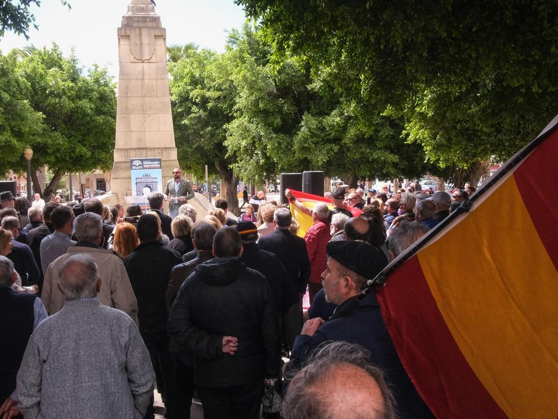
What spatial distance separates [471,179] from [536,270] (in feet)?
97.0

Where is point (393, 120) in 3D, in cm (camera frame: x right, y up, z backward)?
(452, 354, -2764)

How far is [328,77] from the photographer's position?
1270 centimetres

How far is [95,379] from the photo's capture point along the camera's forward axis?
12.2 feet

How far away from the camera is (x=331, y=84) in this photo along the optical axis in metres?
13.1

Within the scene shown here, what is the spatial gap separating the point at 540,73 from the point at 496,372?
23.4ft

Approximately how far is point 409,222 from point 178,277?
2.10m

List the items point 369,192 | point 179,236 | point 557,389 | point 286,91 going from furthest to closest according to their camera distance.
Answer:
point 286,91 → point 369,192 → point 179,236 → point 557,389

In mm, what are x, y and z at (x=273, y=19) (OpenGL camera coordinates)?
(-79, 2703, -9776)

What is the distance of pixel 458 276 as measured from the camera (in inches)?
118

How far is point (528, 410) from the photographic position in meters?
2.85

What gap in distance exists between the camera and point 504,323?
2.90 metres

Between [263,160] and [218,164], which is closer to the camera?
[263,160]

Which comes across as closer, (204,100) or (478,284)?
(478,284)

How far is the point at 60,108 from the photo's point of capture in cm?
4005

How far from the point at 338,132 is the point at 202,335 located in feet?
77.2

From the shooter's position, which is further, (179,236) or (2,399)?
(179,236)

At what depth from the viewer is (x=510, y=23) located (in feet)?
28.3

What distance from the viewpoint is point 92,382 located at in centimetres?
370

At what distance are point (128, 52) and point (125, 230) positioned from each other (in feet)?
52.5

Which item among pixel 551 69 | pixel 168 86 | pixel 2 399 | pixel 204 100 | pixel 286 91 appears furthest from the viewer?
pixel 204 100

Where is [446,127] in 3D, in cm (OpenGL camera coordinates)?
(373, 184, -1553)

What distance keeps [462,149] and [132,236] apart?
1155 cm
